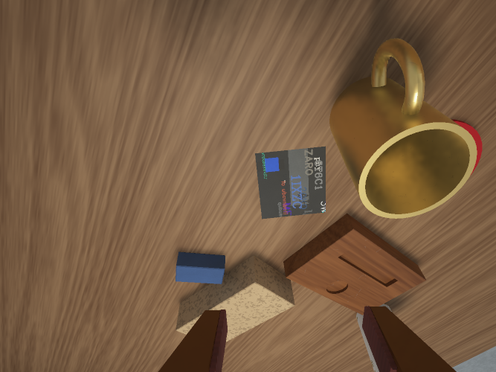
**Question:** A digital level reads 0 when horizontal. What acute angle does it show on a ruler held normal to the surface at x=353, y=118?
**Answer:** roughly 2°

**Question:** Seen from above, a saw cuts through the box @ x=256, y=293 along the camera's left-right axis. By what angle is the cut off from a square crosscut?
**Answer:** roughly 49°

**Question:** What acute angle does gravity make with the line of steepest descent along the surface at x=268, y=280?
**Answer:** roughly 0°

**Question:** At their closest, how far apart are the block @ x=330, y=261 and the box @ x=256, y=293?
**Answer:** roughly 1.7cm

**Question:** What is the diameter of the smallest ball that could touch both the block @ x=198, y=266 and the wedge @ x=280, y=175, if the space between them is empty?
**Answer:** roughly 8.3cm

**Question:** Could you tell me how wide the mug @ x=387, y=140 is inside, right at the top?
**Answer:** roughly 6.4cm

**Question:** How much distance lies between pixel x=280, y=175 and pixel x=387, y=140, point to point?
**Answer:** roughly 12.7cm

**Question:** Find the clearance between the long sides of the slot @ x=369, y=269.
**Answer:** roughly 1.7cm

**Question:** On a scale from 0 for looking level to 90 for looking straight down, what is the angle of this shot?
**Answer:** roughly 53°

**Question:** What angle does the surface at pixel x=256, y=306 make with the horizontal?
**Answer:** roughly 0°

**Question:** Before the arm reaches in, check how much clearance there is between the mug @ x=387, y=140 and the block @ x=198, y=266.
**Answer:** roughly 18.5cm

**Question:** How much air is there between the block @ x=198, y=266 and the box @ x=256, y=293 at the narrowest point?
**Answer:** roughly 0.7cm

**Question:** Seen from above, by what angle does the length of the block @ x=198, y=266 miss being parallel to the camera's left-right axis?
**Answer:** roughly 10°

